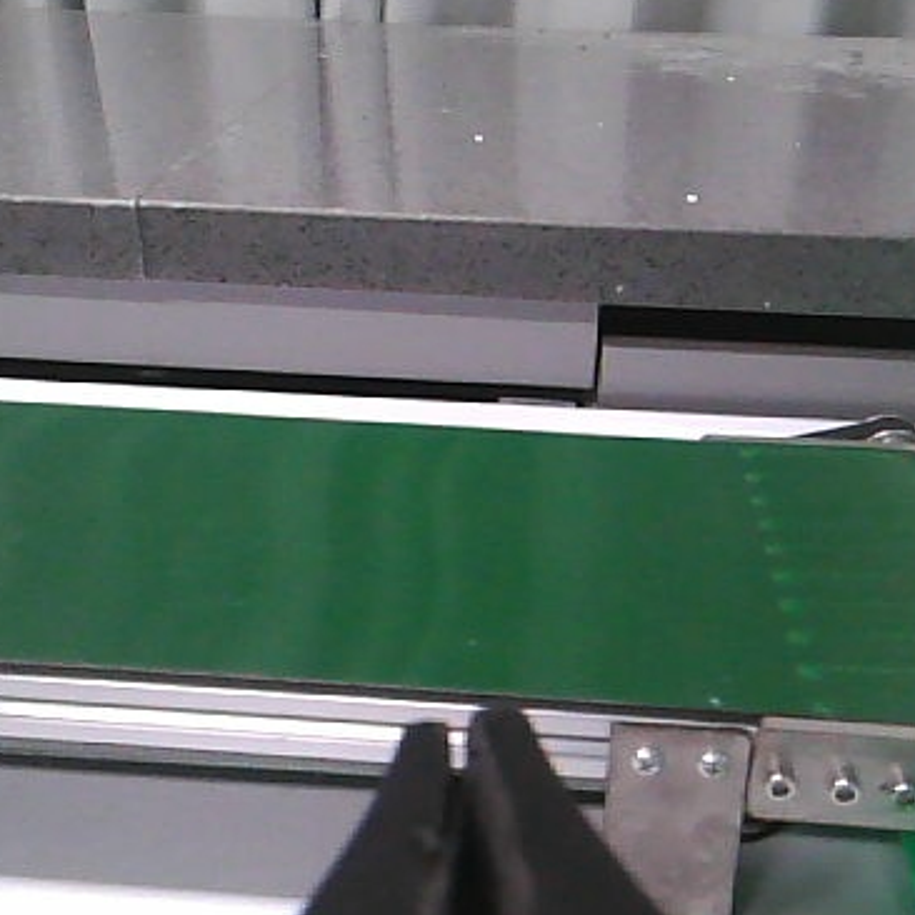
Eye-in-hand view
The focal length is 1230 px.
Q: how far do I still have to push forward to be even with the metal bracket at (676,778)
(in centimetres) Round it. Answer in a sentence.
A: Moving straight along its axis, the tool tip reaches the level of the metal bracket at (676,778) after 16 cm.
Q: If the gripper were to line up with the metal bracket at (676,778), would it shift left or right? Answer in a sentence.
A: Relative to the gripper, the metal bracket at (676,778) is on the right.
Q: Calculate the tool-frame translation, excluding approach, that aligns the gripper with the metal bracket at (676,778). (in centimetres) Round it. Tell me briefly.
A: Move 5 cm right and 10 cm down.
